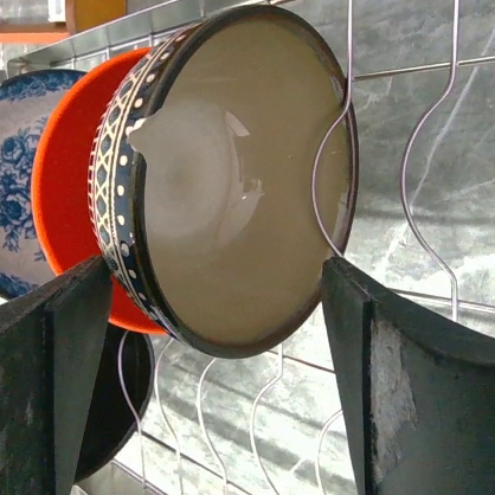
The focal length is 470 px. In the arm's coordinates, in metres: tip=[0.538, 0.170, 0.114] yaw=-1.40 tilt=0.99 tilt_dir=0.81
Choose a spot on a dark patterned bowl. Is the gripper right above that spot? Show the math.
Dark patterned bowl: pixel (216, 245)
Where the gripper would land: (238, 259)
Offset right in the picture ~ -0.006 m
Offset up in the picture ~ 0.004 m
Picture right, in the arm's axes = (cos(yaw), sin(yaw)) = (cos(-1.40), sin(-1.40)) = (0.170, -0.985)
Picture up, in the arm's axes = (-sin(yaw), cos(yaw)) = (0.985, 0.170)
Move = offset right * picture right + offset up * picture up = -0.006 * (0.170, -0.985) + 0.004 * (0.985, 0.170) = (0.003, 0.007) m
Target = tip + move = (0.538, 0.170) + (0.003, 0.007) = (0.541, 0.177) m
Length of the move = sqrt(0.003**2 + 0.007**2) = 0.008 m
Lined up (within 0.02 m)? 0.008 < 0.02, so yes
